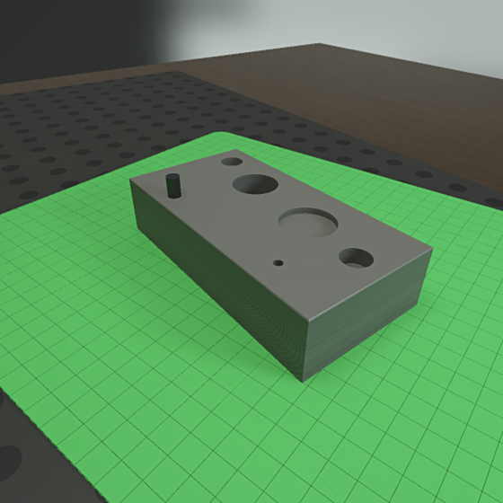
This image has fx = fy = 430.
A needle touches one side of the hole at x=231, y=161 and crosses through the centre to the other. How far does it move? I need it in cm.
1.6 cm

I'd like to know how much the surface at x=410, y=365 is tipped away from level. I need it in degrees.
0 deg

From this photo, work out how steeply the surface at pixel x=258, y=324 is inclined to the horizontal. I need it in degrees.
90 deg

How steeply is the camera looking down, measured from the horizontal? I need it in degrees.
35 deg

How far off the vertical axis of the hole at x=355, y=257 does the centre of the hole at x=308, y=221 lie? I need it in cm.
4.2 cm

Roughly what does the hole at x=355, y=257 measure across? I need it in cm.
1.8 cm

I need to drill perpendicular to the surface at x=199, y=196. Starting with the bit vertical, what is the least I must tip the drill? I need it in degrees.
0 deg

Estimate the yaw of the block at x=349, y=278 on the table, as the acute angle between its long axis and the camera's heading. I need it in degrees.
38 deg

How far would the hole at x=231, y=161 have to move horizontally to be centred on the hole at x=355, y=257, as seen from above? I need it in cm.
14.2 cm

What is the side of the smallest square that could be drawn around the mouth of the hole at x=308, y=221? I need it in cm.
3.5 cm

